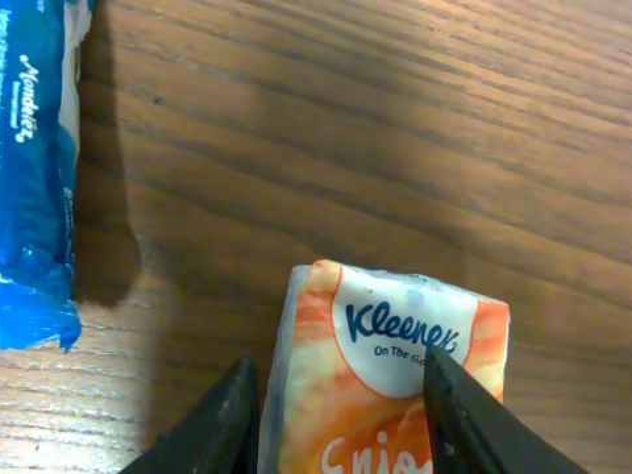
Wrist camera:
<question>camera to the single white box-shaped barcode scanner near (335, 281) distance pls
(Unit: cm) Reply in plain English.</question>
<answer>I don't see any single white box-shaped barcode scanner in this image.</answer>
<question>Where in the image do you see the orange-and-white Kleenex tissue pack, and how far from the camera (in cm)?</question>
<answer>(394, 342), 9 cm</answer>
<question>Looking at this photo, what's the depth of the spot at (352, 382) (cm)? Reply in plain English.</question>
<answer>Somewhere near 9 cm.</answer>
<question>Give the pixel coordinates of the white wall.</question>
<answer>I don't see any white wall in this image.</answer>
